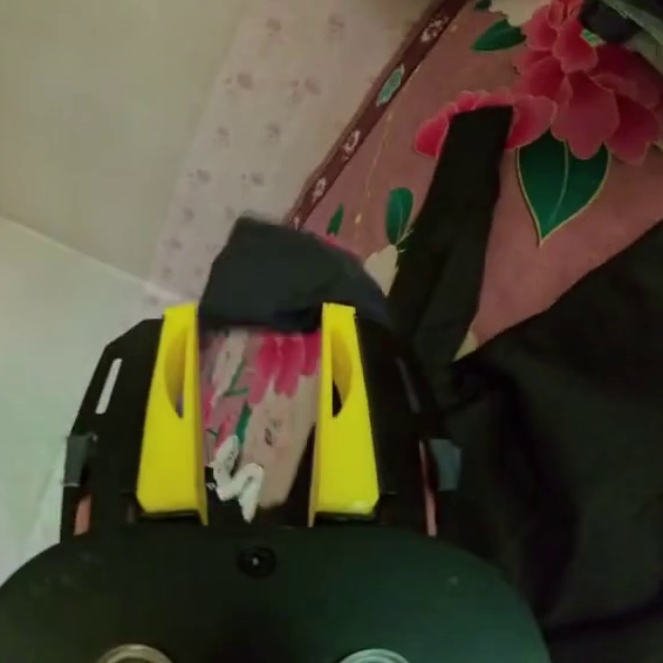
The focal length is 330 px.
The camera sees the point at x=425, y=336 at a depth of 48.9 centimeters.
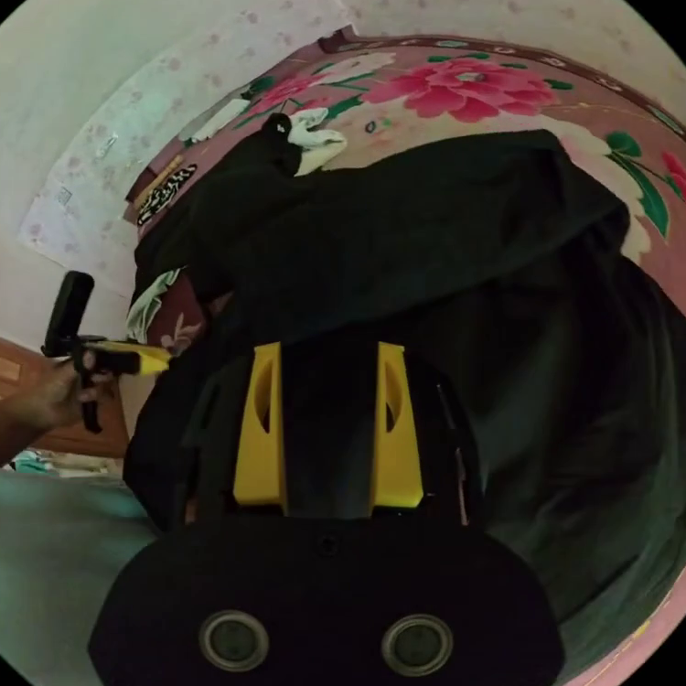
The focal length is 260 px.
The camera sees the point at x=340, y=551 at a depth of 4.3 centimeters.
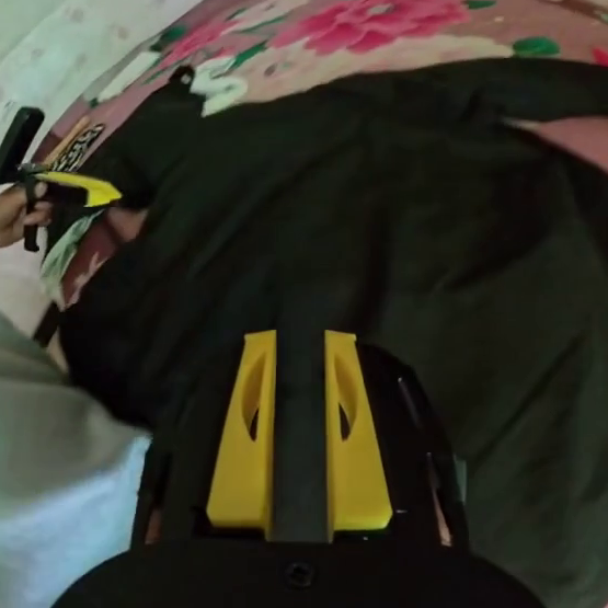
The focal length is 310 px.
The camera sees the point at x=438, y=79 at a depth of 39.1 centimeters.
